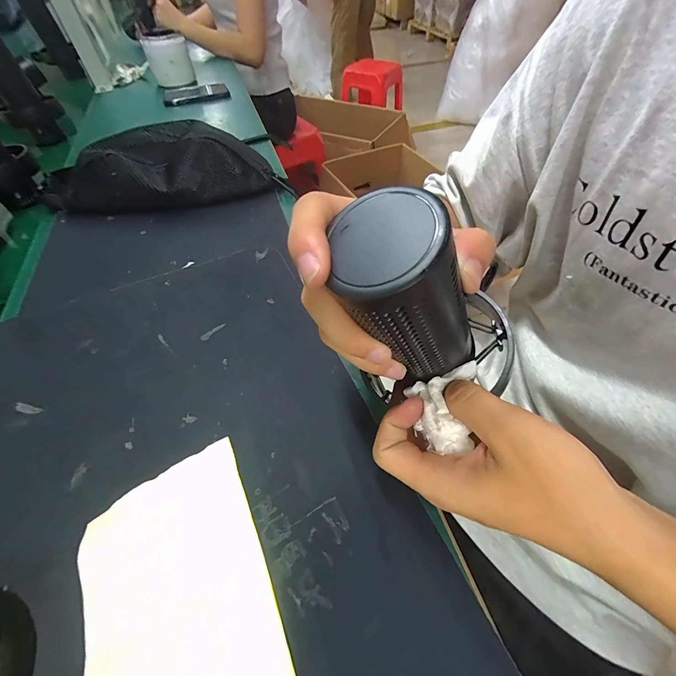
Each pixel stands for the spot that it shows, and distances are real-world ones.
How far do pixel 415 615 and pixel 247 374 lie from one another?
0.658 ft

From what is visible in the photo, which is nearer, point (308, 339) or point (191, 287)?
point (308, 339)

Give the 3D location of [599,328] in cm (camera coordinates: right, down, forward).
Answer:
(19.9, -0.7, 24.0)

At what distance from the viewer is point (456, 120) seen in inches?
92.84

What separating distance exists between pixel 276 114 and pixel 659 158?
128.6 cm

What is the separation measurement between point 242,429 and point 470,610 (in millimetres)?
183

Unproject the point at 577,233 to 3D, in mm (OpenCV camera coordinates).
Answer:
(172, -75, 226)

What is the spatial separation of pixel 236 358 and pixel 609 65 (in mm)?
322

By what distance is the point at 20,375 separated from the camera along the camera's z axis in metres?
0.27

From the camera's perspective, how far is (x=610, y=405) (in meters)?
0.23

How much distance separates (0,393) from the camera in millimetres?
262

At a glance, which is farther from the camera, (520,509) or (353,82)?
(353,82)

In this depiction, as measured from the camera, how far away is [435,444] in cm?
17.3

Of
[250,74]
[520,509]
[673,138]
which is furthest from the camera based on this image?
[250,74]

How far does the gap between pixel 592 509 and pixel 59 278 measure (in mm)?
495

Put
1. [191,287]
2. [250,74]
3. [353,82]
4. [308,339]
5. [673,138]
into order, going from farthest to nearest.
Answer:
[353,82] > [250,74] > [191,287] > [308,339] > [673,138]

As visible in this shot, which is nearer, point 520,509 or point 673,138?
point 520,509

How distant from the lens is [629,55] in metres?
0.17

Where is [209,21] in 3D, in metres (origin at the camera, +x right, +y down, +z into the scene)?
(-0.395, -0.977, 0.972)

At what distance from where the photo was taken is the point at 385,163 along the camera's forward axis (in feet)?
4.87

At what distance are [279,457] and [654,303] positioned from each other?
10.39 inches

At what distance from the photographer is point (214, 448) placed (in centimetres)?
23.4

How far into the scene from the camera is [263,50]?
1.04m
